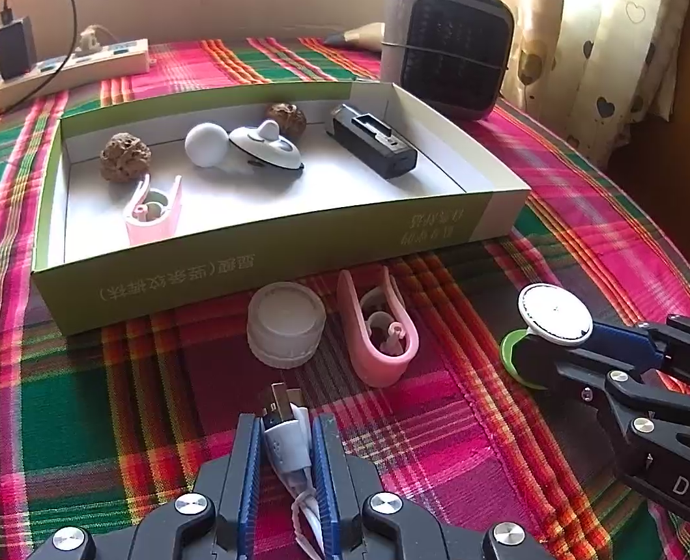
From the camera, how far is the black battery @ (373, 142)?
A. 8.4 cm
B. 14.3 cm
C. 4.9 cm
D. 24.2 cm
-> D.
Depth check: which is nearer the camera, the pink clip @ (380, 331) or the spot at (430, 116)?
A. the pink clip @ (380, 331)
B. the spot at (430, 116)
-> A.
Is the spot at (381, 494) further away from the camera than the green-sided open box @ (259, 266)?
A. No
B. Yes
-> A.
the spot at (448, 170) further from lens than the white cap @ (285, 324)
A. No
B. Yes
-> B.
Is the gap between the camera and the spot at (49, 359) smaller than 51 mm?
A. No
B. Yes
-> A.
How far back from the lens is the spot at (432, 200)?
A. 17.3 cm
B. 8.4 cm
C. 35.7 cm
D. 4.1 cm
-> A.
